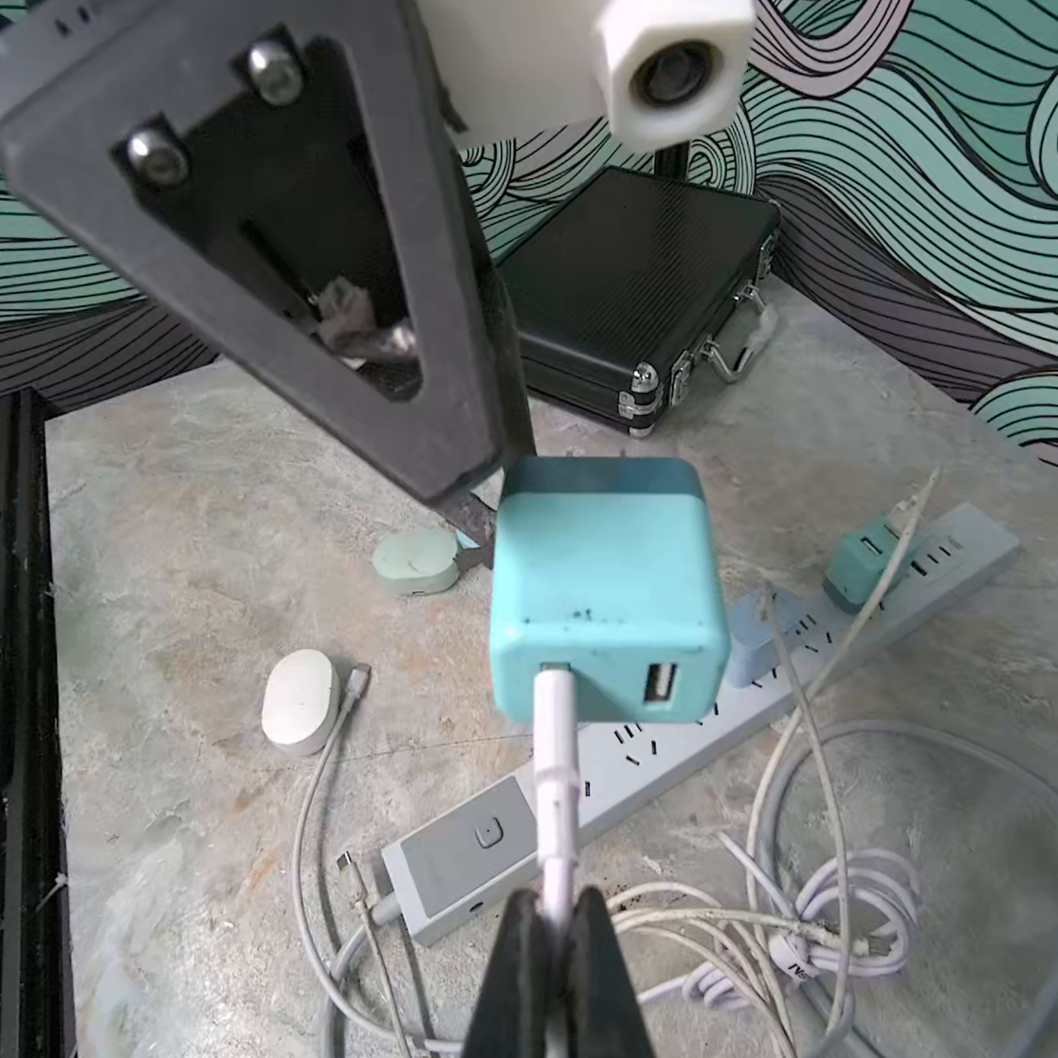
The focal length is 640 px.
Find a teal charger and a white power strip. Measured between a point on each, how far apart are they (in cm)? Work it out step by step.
Teal charger: pixel (607, 598), depth ~ 10.7 cm
White power strip: pixel (462, 859), depth ~ 32.3 cm
Gap in the image plane ~ 14.5 cm
Depth gap = 32.3 - 10.7 = 21.6 cm
Total distance = sqrt(gap in the image plane**2 + depth gap**2) = sqrt(14.5**2 + 21.6**2) = 26.0 cm
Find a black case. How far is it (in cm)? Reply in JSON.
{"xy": [632, 274], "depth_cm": 58.6}
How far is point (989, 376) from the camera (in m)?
0.53
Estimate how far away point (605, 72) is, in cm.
14.7
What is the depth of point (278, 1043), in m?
0.31
